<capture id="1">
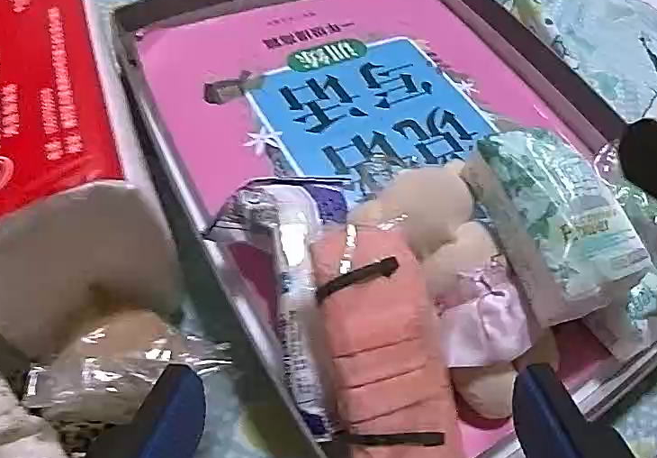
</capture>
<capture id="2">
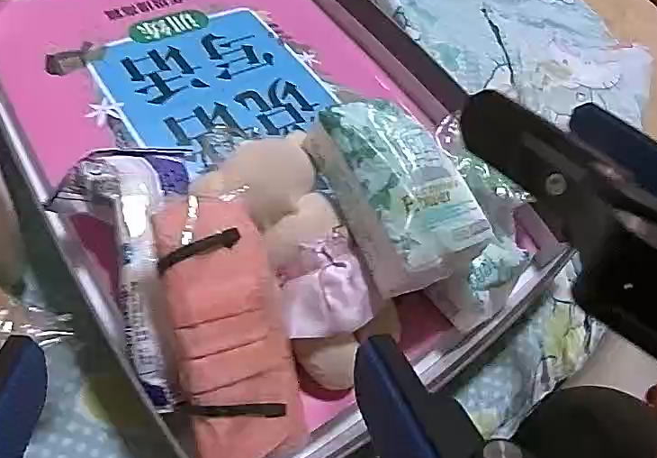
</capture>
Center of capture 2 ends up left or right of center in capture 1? right
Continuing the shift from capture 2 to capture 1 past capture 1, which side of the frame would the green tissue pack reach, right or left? right
